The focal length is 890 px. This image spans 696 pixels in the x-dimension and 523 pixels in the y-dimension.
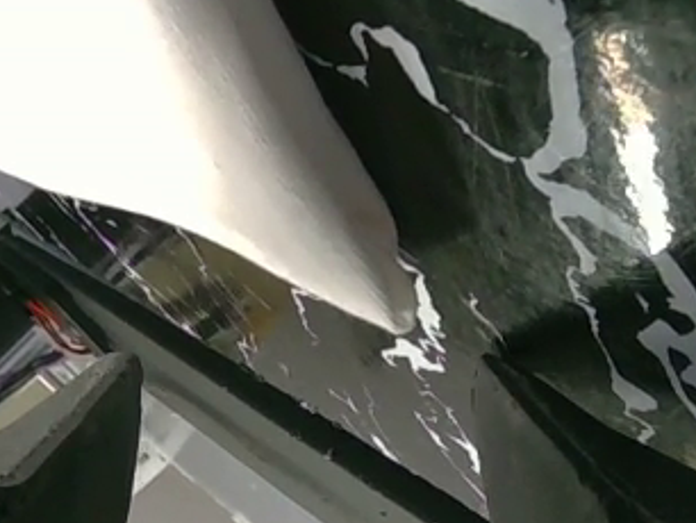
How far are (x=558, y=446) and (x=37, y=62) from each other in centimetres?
10.5

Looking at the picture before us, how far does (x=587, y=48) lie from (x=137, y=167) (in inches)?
3.69

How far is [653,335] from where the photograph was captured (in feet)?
0.361

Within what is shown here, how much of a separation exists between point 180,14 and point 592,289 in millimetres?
60

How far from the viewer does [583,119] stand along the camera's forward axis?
0.088m

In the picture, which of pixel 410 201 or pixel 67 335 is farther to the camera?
pixel 67 335

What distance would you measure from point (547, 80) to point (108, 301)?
1.205ft

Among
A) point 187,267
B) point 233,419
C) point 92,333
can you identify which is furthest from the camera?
point 92,333

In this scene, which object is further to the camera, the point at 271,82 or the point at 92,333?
the point at 92,333

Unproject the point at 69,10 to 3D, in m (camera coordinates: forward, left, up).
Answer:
(0.120, 0.038, 0.034)

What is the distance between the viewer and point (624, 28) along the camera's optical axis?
7.6cm

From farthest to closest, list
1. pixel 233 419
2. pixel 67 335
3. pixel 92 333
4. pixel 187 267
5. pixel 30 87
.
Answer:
pixel 67 335 → pixel 92 333 → pixel 233 419 → pixel 187 267 → pixel 30 87

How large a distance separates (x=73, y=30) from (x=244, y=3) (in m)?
0.035

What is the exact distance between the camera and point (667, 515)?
8.2 centimetres

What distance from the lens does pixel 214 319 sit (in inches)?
10.94

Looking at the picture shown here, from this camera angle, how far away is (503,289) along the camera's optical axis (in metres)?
0.128

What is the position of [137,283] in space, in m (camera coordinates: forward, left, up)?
(0.324, 0.077, -0.008)

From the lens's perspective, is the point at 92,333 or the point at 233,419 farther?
the point at 92,333

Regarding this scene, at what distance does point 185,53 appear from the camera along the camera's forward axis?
105 mm

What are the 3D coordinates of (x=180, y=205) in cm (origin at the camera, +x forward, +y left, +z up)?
(15.4, 2.9, 1.0)

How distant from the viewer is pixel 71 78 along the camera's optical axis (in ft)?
0.467

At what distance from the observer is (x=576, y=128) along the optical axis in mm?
90

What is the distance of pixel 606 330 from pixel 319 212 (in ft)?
0.133
